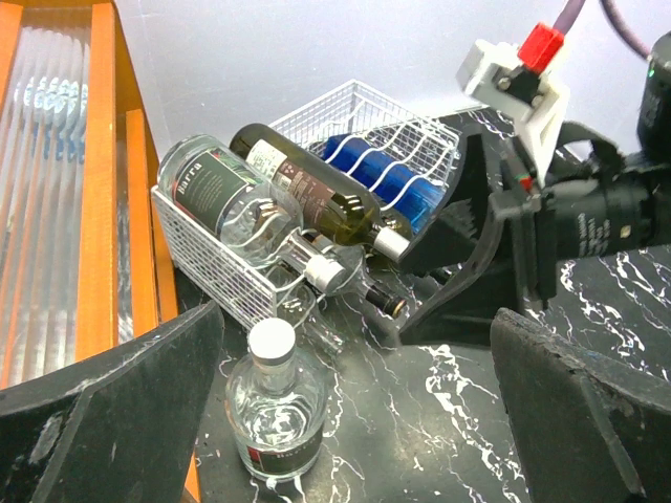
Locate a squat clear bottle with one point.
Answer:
(274, 410)

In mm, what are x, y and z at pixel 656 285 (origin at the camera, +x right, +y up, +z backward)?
(509, -54, -684)

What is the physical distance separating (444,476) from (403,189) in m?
0.384

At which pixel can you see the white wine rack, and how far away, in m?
(202, 253), 0.532 m

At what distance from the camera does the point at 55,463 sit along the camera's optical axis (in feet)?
0.232

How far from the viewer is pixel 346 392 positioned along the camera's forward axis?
54.5 centimetres

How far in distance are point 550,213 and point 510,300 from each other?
0.182 feet

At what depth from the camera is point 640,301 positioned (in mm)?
663

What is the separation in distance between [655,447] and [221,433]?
1.663 ft

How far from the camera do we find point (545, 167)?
0.243m

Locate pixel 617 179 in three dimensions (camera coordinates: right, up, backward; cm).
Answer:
(16.2, 4.1, -25.1)

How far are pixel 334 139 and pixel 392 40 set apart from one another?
23.1cm

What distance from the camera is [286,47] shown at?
2.402 ft

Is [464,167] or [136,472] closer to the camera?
[136,472]

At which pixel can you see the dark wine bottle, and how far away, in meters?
[314,193], 0.519 meters

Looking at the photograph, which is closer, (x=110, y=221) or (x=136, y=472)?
(x=136, y=472)

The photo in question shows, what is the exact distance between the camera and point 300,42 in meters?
0.733

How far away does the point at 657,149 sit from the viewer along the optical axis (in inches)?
9.05

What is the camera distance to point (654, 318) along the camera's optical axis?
644 mm

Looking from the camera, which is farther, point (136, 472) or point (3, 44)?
point (3, 44)
